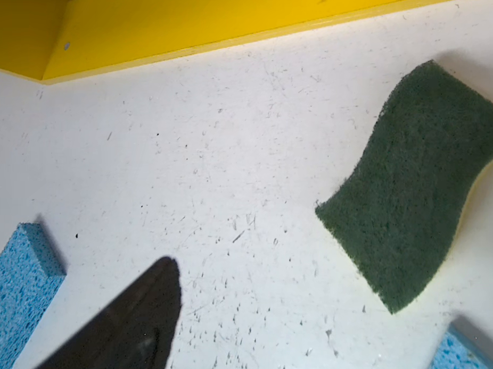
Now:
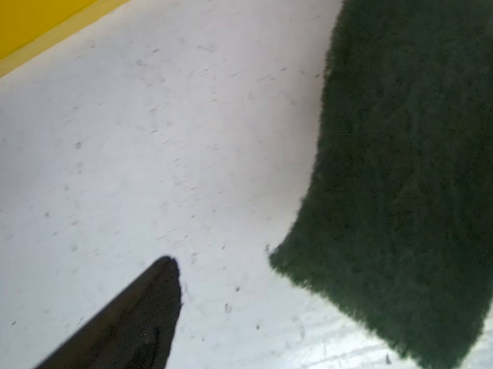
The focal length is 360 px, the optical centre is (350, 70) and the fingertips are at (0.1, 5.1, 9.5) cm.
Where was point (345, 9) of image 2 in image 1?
[401, 82]
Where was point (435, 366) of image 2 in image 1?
[391, 303]
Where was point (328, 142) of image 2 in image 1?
[369, 152]
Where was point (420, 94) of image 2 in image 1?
[428, 142]
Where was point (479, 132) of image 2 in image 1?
[455, 174]
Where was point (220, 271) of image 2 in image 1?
[278, 216]
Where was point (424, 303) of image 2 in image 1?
[395, 264]
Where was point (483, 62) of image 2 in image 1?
[467, 136]
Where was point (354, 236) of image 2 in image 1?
[368, 211]
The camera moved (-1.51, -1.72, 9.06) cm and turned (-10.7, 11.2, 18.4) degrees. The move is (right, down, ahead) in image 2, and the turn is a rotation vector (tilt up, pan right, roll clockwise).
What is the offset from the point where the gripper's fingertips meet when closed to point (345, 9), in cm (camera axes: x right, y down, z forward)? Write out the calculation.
Match in image 1: (401, 82)
Lens distortion: small
Without the rotation = (401, 82) rotated by (10.7, -11.2, -18.4) degrees = (322, 10)
Parallax in x = 322 - 345 = -23 px
Pixels from centre = 322 - 350 = -28 px
Depth = (focal length · move right - pixels from centre · move ahead) / parallax = (360 · (-1.51) - (-28) · 9.06) / (-23) = (-543.6 - (-253.68)) / (-23) = -289.92 / (-23) = 12.6 cm
Right of the camera = (x - centre x) · depth / focal length = (345 - 350) · 12.6 / 360 = -0.2 cm
Down from the camera = (y - centre y) · depth / focal length = (9 - 70) · 12.6 / 360 = -2.1 cm
Offset = (right, down, depth) - fingertips = (-0.2, -2.1, 12.6) - (0.1, 5.1, 9.5) = (-0.3, -7.2, 3.1) cm
Between the fingers? no
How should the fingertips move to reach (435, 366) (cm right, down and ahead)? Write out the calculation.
Match in image 1: (391, 303)
Lens distortion: small
Without the rotation = (391, 303) rotated by (10.7, -11.2, -18.4) degrees = (375, 204)
Parallax in y = 204 - 366 = -162 px
Pixels from centre = 204 - 70 = 134 px
Depth = (focal length · move down - pixels from centre · move ahead) / parallax = (360 · (-1.72) - 134 · 9.06) / (-162) = (-619.2 - 1214.04) / (-162) = -1833.24 / (-162) = 11.3 cm
Right of the camera ≈ 2.7 cm
Down from the camera ≈ 8.7 cm
Offset = (right, down, depth) - fingertips = (2.7, 8.7, 11.3) - (0.1, 5.1, 9.5) = (2.6, 3.6, 1.8) cm
Between the fingers? no
